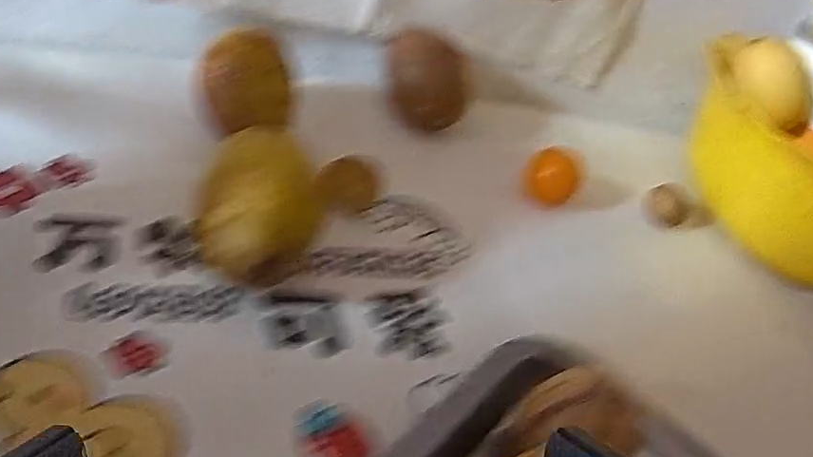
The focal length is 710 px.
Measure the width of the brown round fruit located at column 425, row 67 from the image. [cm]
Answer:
I'd say 4.8 centimetres.
